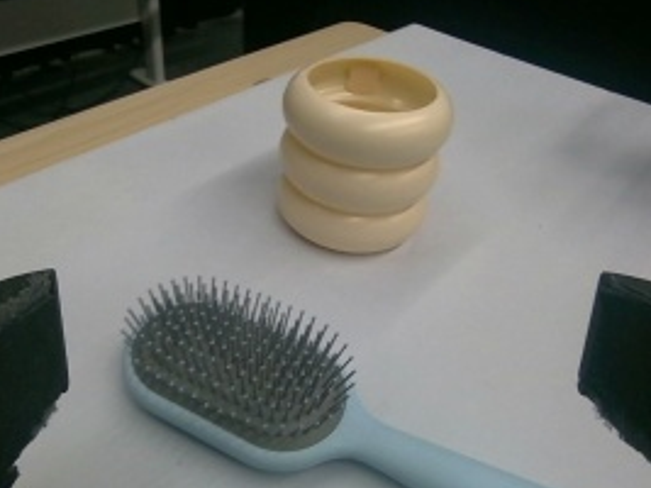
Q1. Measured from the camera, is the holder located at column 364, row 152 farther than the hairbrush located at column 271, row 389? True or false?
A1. true

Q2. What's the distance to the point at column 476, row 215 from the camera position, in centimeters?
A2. 40.7 cm

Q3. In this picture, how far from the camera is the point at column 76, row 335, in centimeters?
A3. 27.5 cm

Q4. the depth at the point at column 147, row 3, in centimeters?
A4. 176.7 cm

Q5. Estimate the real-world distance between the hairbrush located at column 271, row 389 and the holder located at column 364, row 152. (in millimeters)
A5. 139 mm

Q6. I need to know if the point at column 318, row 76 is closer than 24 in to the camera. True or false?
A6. true

